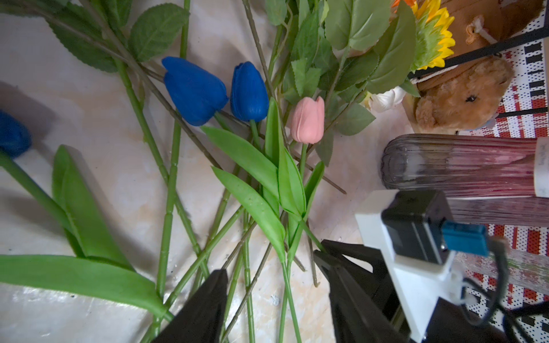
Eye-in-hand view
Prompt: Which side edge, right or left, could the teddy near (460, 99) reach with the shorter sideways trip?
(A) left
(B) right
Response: B

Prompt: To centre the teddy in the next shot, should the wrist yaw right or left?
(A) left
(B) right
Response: B

